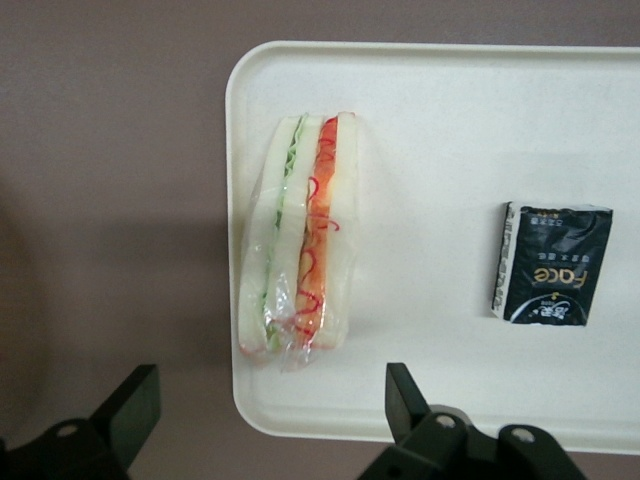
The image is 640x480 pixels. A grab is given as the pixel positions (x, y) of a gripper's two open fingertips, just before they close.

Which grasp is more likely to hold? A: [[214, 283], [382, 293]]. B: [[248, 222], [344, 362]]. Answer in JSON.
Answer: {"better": "A", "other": "slips"}

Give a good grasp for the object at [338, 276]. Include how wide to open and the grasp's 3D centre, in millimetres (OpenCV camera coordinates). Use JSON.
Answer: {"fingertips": [[218, 274], [380, 275]], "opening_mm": 78, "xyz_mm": [-12, 14, 188]}

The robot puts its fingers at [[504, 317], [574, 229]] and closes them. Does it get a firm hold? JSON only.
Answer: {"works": false, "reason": "finger_hits_object"}

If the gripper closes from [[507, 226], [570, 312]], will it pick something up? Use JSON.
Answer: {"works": false, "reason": "too_narrow"}

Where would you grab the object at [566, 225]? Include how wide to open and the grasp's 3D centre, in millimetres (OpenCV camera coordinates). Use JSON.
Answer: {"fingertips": [[476, 230], [610, 254]], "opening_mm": 88, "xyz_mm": [142, -2, 248]}

